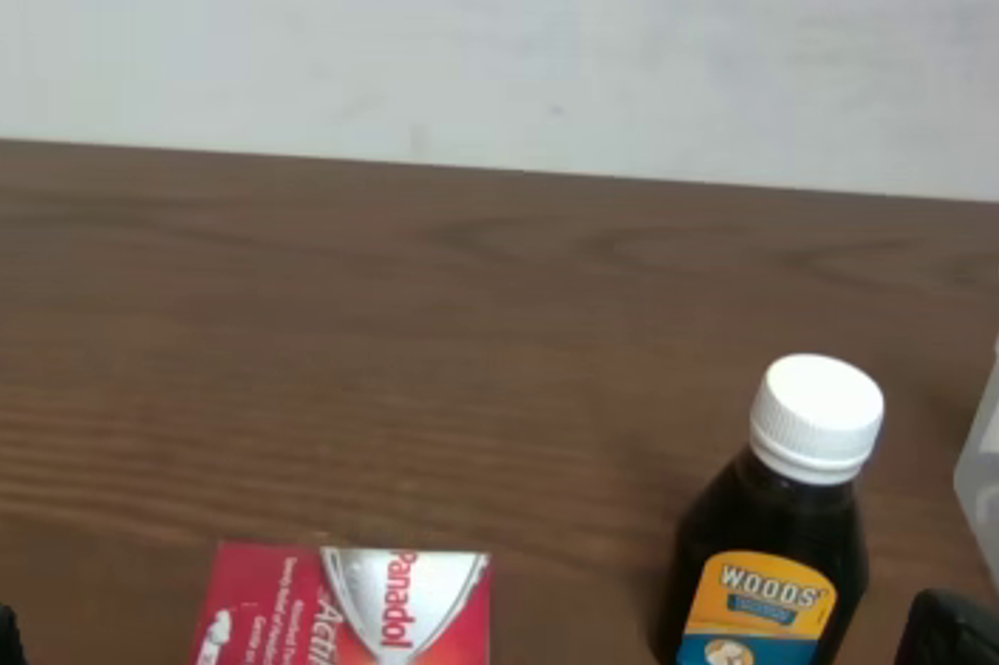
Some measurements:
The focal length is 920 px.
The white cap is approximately 3cm in width.
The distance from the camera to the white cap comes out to 23cm.
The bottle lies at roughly 25cm from the camera.
